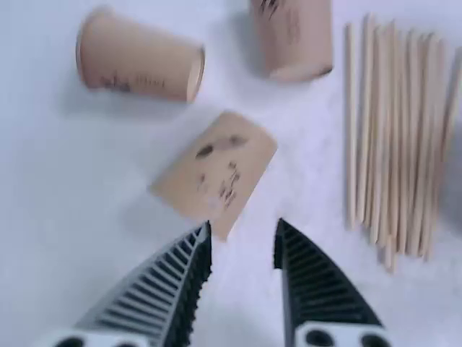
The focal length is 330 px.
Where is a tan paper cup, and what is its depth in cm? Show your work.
Location: (123, 54)
Endpoints: (76, 44), (203, 62)
Size in pixels = √((203 − 76)² + (62 − 44)²) = 128 px
Actual size ≈ 10.3 cm
Distance = focal length × actual size / size in pixels = 330 × 10.3 / 128 = 26.6 cm
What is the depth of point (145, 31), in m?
0.264
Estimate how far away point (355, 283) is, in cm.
25.6
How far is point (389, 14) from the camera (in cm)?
29.3
